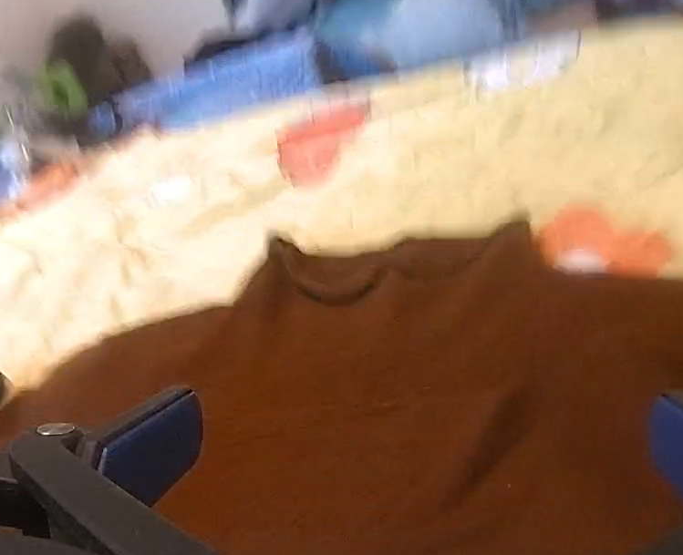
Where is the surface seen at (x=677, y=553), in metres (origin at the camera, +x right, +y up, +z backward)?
(0.034, -0.030, -0.060)

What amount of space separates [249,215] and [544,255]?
0.826 ft

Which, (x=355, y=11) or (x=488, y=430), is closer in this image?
(x=488, y=430)

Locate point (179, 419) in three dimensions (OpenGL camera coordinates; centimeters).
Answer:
(-3.0, -2.6, -12.1)

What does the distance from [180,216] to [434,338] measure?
320 millimetres

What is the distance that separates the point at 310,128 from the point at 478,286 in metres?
0.35

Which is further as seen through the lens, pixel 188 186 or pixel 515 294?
pixel 188 186

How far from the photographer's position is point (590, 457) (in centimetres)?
20.7

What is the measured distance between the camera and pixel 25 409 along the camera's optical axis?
1.272 ft

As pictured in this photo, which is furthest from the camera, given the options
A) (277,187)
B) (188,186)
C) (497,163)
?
(188,186)

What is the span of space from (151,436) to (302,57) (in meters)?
0.90

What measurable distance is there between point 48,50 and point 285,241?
9.280 ft

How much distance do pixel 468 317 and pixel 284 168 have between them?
300 millimetres

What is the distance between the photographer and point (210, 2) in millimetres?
2565

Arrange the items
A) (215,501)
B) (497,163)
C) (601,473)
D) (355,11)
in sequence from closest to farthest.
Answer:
1. (601,473)
2. (215,501)
3. (497,163)
4. (355,11)

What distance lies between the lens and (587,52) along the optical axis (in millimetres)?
515

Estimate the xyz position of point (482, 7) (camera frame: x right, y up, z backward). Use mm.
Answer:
(376, 740, -1732)

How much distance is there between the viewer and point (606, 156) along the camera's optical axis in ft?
1.21

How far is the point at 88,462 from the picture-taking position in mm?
93

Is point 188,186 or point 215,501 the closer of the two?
point 215,501

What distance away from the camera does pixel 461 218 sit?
37.7 centimetres

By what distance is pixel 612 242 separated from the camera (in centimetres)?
30.3

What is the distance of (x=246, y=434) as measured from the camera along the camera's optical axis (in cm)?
29.3
